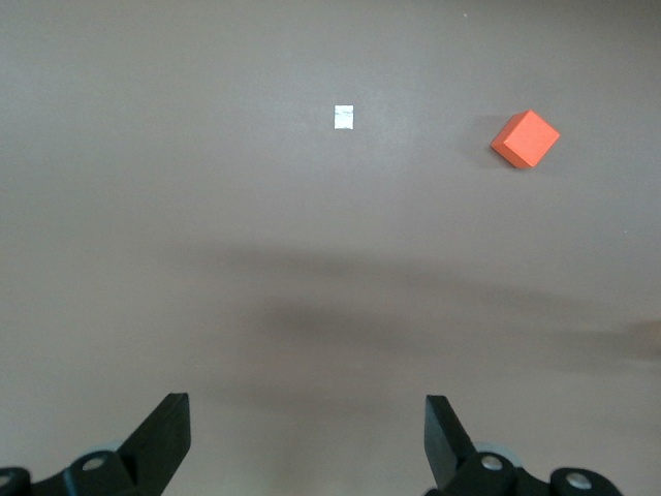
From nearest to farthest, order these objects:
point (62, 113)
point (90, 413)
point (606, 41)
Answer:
1. point (606, 41)
2. point (62, 113)
3. point (90, 413)

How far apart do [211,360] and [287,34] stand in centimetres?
46.0

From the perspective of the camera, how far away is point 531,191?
0.529m

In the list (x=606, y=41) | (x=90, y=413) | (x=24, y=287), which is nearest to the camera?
(x=606, y=41)

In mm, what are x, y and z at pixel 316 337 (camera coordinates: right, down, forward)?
(-25, 123, 581)

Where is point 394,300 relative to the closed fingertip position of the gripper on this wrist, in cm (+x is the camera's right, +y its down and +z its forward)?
(9.5, 0.5, 40.1)

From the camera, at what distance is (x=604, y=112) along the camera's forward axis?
50.5 cm

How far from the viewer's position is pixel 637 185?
52.3 cm

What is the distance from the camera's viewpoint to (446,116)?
0.513m

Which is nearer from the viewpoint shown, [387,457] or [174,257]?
[174,257]

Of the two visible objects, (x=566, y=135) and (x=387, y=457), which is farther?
(x=387, y=457)

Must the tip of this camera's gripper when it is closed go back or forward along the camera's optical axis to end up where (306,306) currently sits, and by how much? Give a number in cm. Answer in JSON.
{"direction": "forward", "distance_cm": 40.7}

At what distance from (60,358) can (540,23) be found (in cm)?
80.9

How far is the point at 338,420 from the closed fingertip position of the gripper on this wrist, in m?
0.483

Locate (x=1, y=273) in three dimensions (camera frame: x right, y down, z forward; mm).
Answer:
(-482, 30, 576)

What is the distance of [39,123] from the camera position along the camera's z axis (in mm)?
530

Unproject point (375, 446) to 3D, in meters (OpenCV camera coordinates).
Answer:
(0.064, 0.300, 0.615)

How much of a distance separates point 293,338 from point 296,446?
0.595ft

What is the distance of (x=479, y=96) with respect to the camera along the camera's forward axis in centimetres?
50.7

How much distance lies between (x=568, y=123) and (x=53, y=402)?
2.774 feet

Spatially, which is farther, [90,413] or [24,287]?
[90,413]

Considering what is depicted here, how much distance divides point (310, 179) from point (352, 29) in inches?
7.57

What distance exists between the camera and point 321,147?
1.725 ft

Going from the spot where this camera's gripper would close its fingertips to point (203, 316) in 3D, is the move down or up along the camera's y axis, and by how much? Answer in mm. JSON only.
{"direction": "down", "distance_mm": 31}

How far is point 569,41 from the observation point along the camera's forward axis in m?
0.490

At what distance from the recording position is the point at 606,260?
54.5cm

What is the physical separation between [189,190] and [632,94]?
58.6cm
